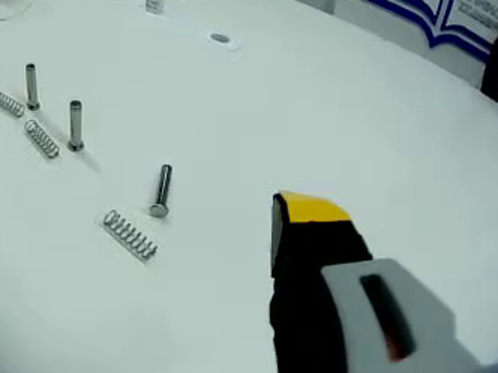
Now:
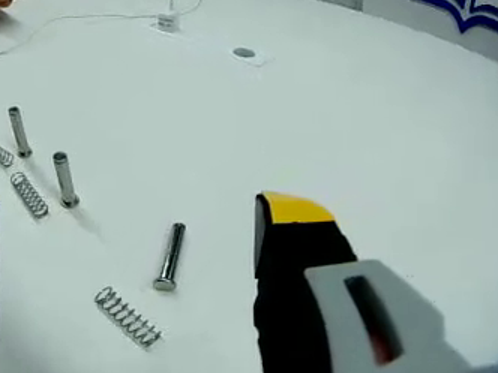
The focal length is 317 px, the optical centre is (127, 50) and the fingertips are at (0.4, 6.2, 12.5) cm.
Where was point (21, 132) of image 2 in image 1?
[34, 87]
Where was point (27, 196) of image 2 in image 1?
[41, 140]
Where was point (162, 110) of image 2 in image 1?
[151, 79]
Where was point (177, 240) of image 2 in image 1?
[167, 178]
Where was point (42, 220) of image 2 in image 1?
[53, 160]
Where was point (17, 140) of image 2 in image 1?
[29, 94]
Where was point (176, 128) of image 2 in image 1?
[163, 94]
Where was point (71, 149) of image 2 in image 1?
[82, 98]
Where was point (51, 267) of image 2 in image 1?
[63, 197]
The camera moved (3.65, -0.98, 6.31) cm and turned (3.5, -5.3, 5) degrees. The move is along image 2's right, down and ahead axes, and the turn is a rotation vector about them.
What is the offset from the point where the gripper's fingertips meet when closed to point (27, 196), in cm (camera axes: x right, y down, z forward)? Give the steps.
Same point in image 1: (41, 140)
Lens distortion: too large to triangulate
Depth by eye ≈ 25.1 cm
Right of the camera ≈ -8.9 cm
Down from the camera ≈ 13.1 cm
From the fingertips = (right, down, depth) − fingertips = (-8.9, 13.1, 25.1) − (0.4, 6.2, 12.5) = (-9.3, 6.9, 12.6) cm
Would the fingertips close on that exact spot? no
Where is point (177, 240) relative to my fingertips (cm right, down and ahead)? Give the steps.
Same point in image 1: (167, 178)
Lens distortion: too large to triangulate
Depth by eye ≈ 20.5 cm
Right of the camera ≈ 3.8 cm
Down from the camera ≈ 14.4 cm
From the fingertips = (right, down, depth) − fingertips = (3.8, 14.4, 20.5) − (0.4, 6.2, 12.5) = (3.4, 8.2, 8.0) cm
Would the fingertips close on that exact spot? no
